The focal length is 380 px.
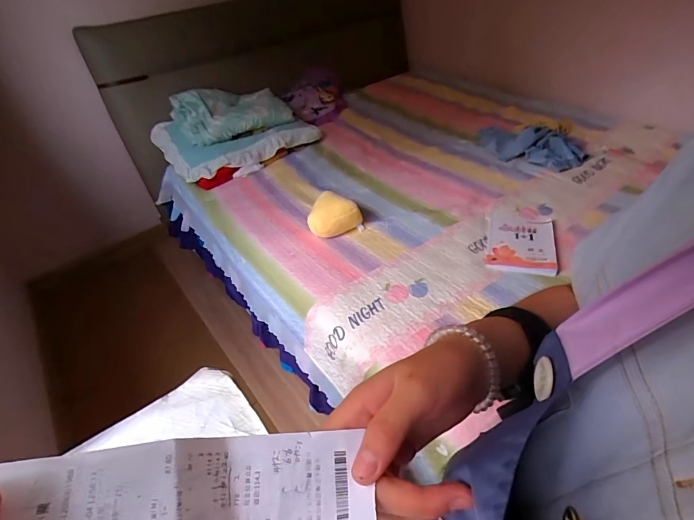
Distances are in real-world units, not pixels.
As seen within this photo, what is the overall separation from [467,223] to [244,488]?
1.332 m

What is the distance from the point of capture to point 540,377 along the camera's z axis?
212 millimetres

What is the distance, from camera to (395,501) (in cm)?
18.9

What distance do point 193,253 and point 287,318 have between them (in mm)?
995

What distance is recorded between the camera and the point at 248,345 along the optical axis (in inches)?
69.18

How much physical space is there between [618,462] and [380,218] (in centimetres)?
135.1

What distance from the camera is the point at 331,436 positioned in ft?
0.691

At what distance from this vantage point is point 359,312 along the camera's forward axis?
109.7 cm

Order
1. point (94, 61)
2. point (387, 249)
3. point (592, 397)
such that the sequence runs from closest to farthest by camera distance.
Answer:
point (592, 397) → point (387, 249) → point (94, 61)

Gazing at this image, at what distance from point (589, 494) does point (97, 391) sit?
2308mm

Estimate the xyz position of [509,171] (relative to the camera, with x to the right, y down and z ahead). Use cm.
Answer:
(74.7, -40.6, 175.8)

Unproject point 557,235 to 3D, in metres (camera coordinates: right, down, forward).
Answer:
(0.725, -0.083, 1.315)

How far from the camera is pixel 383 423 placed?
0.201 meters

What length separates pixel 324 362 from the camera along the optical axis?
45.91 inches

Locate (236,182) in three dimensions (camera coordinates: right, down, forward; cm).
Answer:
(-50.6, -35.5, 174.6)

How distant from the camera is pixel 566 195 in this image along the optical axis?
1.564 metres

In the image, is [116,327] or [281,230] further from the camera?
[116,327]

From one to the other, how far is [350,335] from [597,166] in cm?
145.5

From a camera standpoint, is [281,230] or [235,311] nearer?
[281,230]

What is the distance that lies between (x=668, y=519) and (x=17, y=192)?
2.320 meters

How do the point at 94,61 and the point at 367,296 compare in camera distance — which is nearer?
the point at 367,296

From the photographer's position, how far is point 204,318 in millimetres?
1928

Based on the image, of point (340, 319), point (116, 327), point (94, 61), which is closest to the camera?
point (340, 319)
